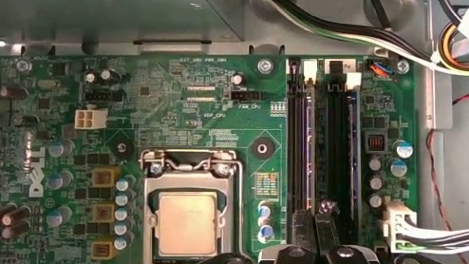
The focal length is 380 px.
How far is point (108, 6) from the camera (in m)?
0.137
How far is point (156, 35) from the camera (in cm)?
19.1
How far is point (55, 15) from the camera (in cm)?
15.3
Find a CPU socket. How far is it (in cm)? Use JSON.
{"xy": [188, 220], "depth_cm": 19.1}
